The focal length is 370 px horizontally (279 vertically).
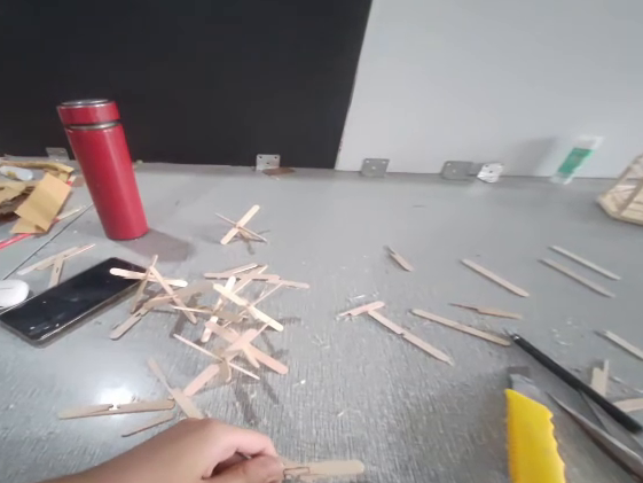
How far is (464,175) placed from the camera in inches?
33.94

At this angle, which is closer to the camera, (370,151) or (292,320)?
(292,320)

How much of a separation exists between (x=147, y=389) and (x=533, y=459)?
0.941 feet

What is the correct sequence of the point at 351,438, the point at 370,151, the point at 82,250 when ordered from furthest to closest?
the point at 370,151 > the point at 82,250 > the point at 351,438

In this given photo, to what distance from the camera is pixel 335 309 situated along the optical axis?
0.412 m

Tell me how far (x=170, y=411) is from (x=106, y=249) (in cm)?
32.3

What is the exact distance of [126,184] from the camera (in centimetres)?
45.8

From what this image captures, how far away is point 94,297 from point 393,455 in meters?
0.345

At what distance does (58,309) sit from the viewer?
34.0cm

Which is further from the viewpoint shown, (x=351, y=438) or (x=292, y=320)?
(x=292, y=320)

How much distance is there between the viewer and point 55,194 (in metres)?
0.566

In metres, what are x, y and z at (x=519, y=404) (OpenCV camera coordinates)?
(0.152, 0.172, 0.320)

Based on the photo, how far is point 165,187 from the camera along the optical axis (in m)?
0.689

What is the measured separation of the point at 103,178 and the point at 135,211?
7.4cm

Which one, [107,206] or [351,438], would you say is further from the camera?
[107,206]

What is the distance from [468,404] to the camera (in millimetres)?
322

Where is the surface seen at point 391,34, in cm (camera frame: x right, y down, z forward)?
(9.8, -43.7, 70.9)

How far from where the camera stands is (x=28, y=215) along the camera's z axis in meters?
0.485

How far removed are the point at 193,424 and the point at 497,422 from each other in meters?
0.242

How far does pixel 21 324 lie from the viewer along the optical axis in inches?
12.40

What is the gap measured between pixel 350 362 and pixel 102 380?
22.6 cm

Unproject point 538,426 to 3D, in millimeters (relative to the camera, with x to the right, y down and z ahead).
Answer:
(155, 181, 296)

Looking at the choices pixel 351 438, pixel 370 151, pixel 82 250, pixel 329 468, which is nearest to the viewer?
pixel 329 468
